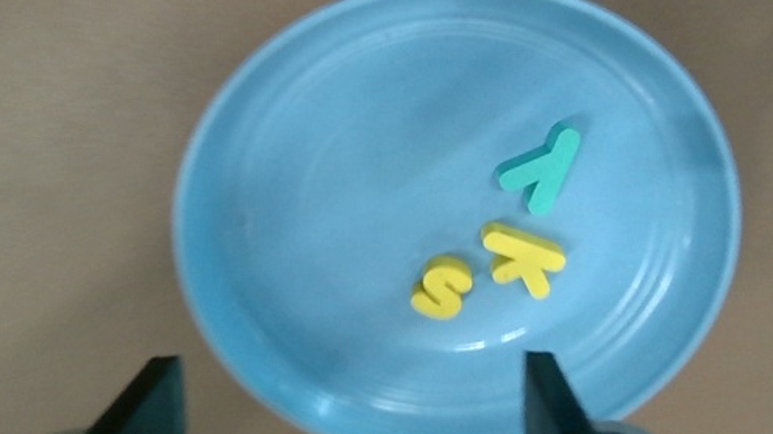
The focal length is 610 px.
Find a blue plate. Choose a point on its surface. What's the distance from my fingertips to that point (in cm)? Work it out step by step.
Where the fingertips would meet: pixel (355, 368), depth: about 16.4 cm
Blue plate: pixel (342, 160), depth: about 22.2 cm
Forward = object depth - fingertip depth = 22.2 - 16.4 = 5.8 cm
Right of the fingertips: about -0.8 cm
Down from the fingertips: about -5.5 cm
Distance = sqrt(forward^2 + right^2 + down^2) = sqrt(5.8^2 + (-0.8)^2 + (-5.5)^2) = 8.0 cm
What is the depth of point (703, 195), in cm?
21.2
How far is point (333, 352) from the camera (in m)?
0.251
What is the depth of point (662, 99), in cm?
20.3
